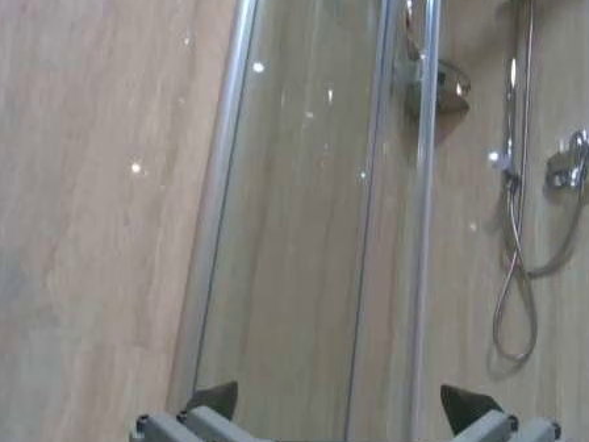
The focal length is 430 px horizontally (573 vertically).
**Quick one: the spot at pixel <337, 305> or the spot at pixel <541, 287>, which is farther out from the camera?**
the spot at pixel <541, 287>

**Estimate how far the spot at pixel <120, 358> lies from the spot at pixel <573, 17> in the physical scene. Give it in meters.**
about 1.50 meters

**Which has the larger depth value, the spot at pixel <462, 147> or the spot at pixel <120, 358>?**
the spot at pixel <462, 147>

**Compute the depth of the spot at pixel <535, 24> in camera coordinates. Give it in meters.**
about 1.43 meters

**Is the spot at pixel <573, 17> less than 3 meters out from the lens? (Y/N)**
Y

**Guess how far the spot at pixel <533, 157> is from the lens. Give it in meters.**
about 1.33 meters

